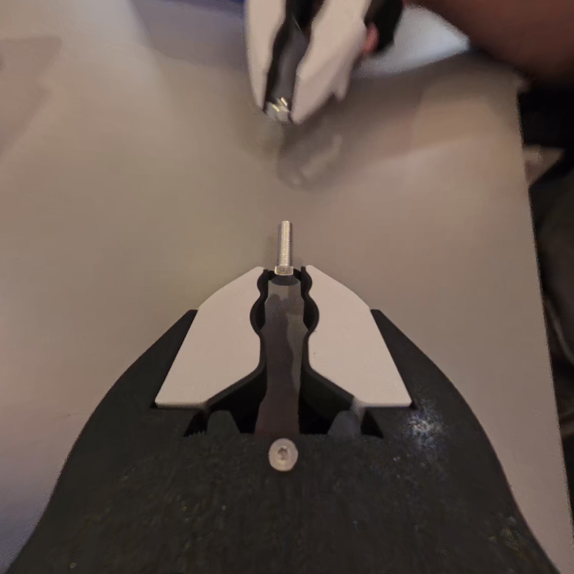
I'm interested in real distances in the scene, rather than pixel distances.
How much is the distance from the spot at pixel (24, 324) to the spot at pixel (67, 385)? Reply in plain English.
The distance is about 50 millimeters.
The spot at pixel (24, 124) — depth? Reply in plain English.
It's roughly 200 millimeters from the lens.
Who is nearer to the camera, the spot at pixel (112, 366) or the spot at pixel (336, 294)? Reply in plain English.
The spot at pixel (336, 294) is closer to the camera.
What's the camera's distance to the spot at pixel (67, 385)? Reply in plain English.
Somewhere near 139 millimeters.
Estimate the true distance between the spot at pixel (24, 124) and the spot at pixel (523, 512). Reply in plain English.
Best guess: 437 millimeters.
Is distance camera to the spot at pixel (230, 215) smaller than 100 millimeters? (Y/N)
N
